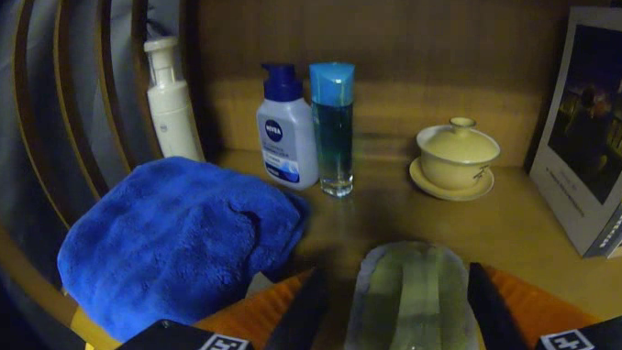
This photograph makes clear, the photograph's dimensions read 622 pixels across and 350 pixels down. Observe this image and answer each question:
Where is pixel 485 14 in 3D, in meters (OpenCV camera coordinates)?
(0.166, -0.192, 0.227)

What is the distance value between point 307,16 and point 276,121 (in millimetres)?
138

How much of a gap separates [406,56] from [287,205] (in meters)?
0.216

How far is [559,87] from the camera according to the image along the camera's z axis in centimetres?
22.4

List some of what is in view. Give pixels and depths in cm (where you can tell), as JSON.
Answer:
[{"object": "saucer", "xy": [462, 195], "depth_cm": 26.0}, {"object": "bench", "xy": [529, 226], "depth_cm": 22.6}, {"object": "sealed clear plastic pack", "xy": [410, 318]}, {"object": "blue towel", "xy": [175, 239], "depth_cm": 16.2}, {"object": "pump bottle", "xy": [285, 129], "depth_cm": 27.3}, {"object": "blue-capped bottle", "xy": [332, 127], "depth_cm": 25.8}]

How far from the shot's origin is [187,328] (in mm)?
87

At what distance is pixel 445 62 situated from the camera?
0.894 feet

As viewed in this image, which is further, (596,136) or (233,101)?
(233,101)

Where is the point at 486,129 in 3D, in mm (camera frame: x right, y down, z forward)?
(203, -61, 304)

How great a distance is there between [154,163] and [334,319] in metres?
0.202

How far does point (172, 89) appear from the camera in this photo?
0.263m

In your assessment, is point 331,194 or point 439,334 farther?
point 331,194

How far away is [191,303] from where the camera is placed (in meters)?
0.133

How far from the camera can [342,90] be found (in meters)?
0.233

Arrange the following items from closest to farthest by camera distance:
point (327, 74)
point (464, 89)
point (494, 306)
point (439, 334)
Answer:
point (494, 306), point (439, 334), point (327, 74), point (464, 89)

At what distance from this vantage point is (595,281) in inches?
5.82

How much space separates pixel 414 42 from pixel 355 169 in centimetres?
17.7

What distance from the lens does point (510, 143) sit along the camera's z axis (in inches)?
12.06
